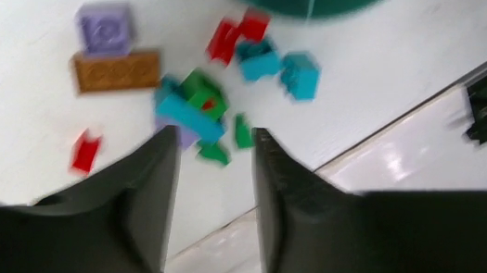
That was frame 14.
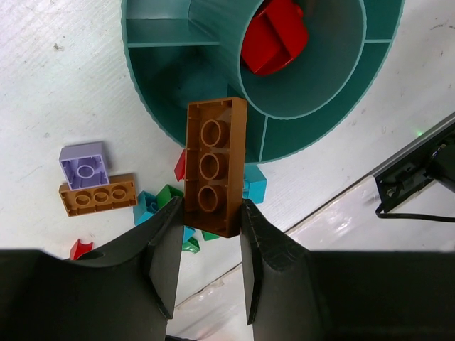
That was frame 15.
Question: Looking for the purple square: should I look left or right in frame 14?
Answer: left

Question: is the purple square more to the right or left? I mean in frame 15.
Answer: left

